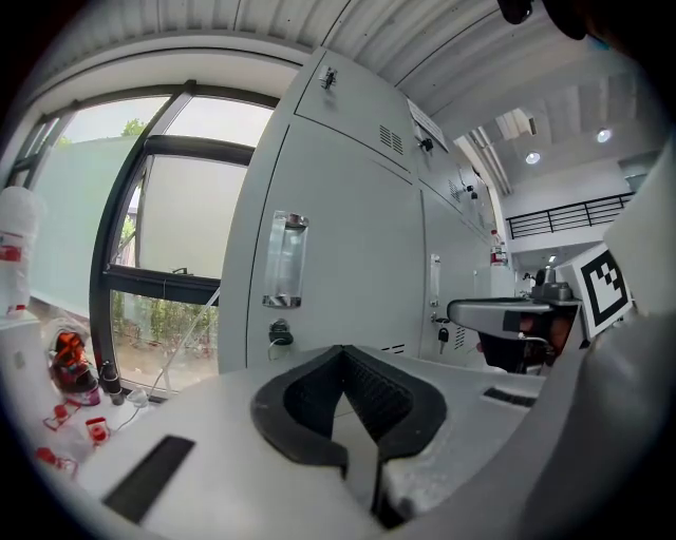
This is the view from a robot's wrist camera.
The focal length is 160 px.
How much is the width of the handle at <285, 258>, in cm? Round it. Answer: 4 cm
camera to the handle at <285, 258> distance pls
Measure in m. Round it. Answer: 0.17 m
